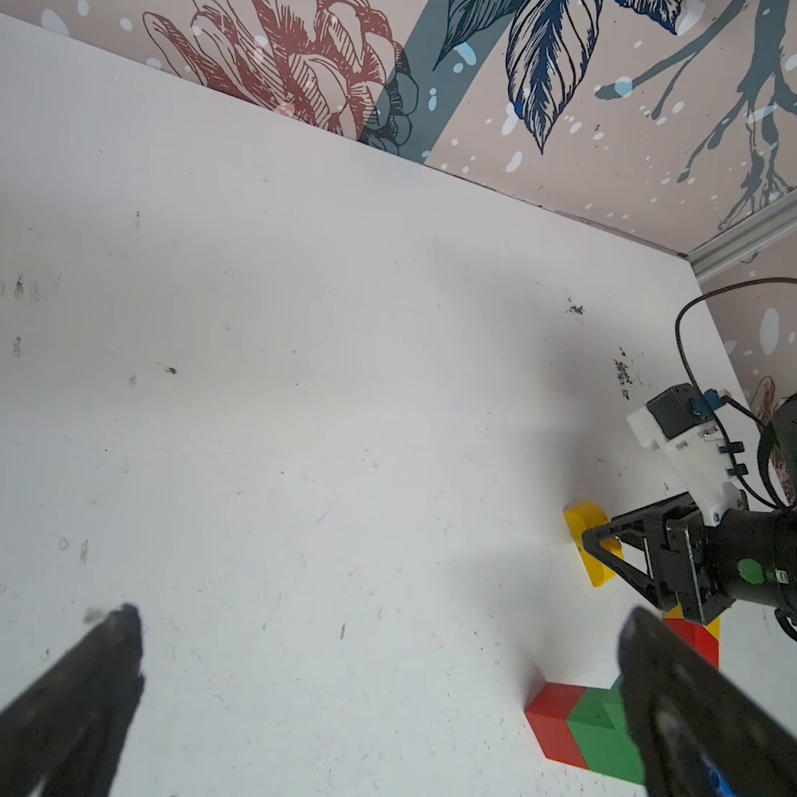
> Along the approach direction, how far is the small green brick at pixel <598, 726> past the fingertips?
10.6 centimeters
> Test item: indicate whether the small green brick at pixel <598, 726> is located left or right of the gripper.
Right
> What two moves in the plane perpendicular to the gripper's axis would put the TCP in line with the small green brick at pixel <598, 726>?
Right: 13.6 centimeters, down: 23.6 centimeters
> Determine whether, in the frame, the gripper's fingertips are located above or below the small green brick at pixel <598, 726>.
Above
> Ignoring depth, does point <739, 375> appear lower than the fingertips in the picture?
No
